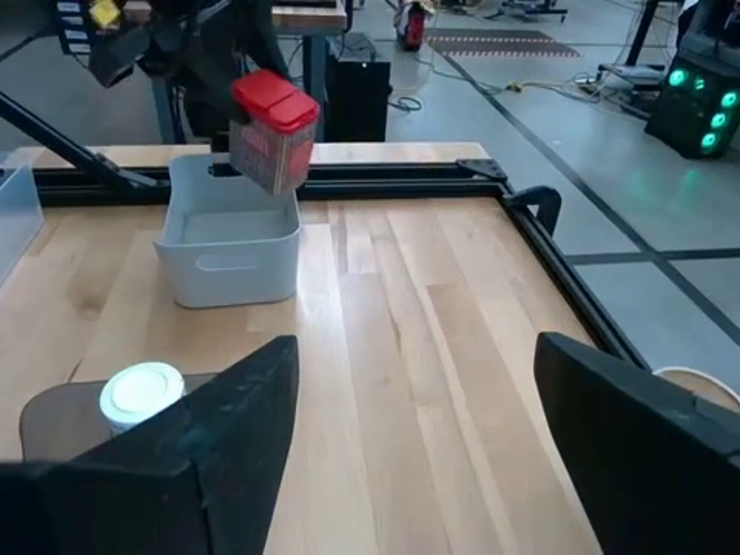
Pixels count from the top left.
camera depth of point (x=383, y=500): 353 millimetres
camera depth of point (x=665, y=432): 67 millimetres
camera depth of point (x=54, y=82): 3266 millimetres
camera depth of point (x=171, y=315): 491 millimetres
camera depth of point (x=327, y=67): 2627 millimetres
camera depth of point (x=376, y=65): 2663 millimetres
